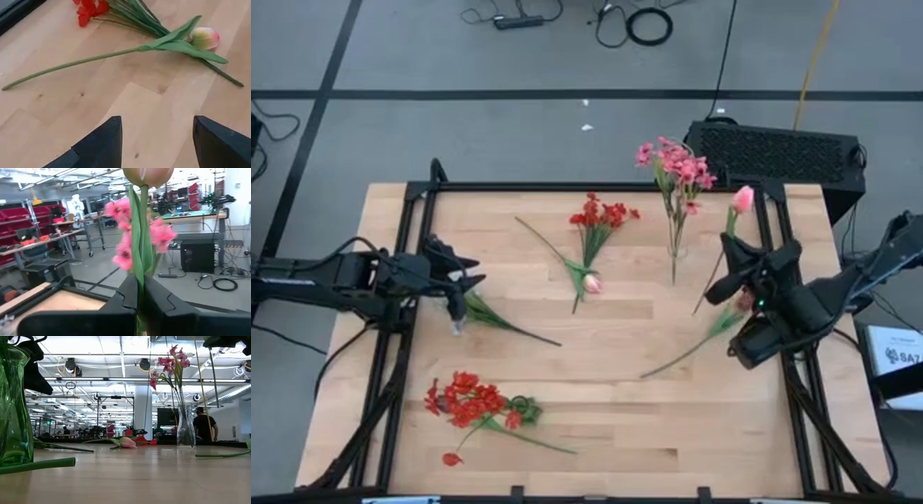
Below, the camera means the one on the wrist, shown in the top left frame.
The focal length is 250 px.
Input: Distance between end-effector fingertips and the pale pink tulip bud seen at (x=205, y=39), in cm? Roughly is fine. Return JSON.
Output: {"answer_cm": 25}
